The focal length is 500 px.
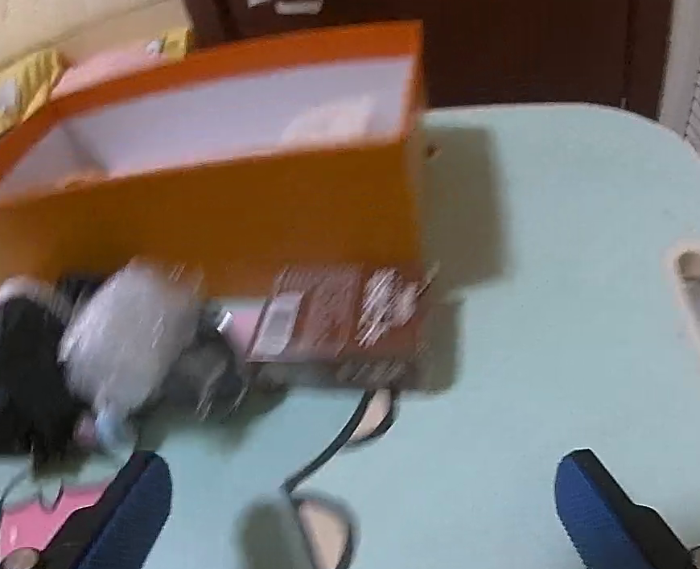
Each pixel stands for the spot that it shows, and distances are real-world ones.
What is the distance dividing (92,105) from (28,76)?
2.180 feet

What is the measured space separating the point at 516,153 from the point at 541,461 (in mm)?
168

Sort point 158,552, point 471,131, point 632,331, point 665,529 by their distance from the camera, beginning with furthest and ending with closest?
1. point 471,131
2. point 632,331
3. point 158,552
4. point 665,529

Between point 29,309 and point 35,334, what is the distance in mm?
11

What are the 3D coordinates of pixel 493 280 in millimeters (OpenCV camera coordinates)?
(54, -2, 180)

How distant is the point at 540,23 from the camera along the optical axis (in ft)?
2.202

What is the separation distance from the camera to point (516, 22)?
26.77 inches

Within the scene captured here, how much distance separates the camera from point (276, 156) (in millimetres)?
140

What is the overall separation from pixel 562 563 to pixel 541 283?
0.103m

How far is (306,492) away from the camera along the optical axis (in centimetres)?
13.3

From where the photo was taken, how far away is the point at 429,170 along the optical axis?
0.240 metres

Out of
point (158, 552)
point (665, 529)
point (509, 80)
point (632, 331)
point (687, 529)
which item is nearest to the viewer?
point (665, 529)

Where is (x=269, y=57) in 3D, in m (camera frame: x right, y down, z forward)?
(-0.043, -0.120, 0.239)

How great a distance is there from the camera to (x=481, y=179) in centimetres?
22.7

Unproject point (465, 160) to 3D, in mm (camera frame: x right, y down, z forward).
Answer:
(58, -64, 241)

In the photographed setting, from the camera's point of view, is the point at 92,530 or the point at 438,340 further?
the point at 438,340

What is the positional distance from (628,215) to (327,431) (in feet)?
0.526

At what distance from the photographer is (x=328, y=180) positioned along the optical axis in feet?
0.475

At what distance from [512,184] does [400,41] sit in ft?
0.295

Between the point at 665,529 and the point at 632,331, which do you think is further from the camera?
the point at 632,331

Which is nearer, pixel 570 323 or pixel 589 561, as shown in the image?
pixel 589 561

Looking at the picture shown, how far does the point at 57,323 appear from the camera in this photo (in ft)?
0.490

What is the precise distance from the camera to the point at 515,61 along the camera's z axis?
730 mm
